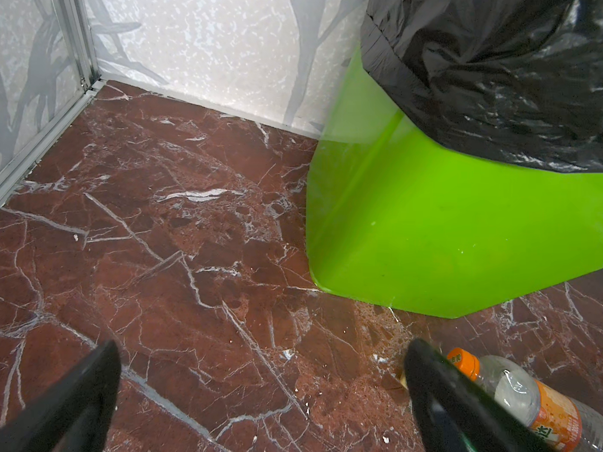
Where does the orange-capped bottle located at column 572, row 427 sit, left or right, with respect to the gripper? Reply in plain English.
Relative to the end effector, the orange-capped bottle located at column 572, row 427 falls on the right.
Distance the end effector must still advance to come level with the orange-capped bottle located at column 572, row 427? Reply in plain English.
The gripper's remaining advance to be level with the orange-capped bottle located at column 572, row 427 is 9.5 cm.
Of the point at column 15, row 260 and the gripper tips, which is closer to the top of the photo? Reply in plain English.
The point at column 15, row 260 is nearer the top of the photo than the gripper tips.
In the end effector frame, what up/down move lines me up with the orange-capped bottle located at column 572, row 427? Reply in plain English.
For the arm to point straight at the orange-capped bottle located at column 572, row 427, its up/down shift in the gripper's own frame is 23.7 cm down.
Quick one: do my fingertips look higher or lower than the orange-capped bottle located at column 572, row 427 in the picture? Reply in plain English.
In the picture, the fingertips appear higher than the orange-capped bottle located at column 572, row 427.
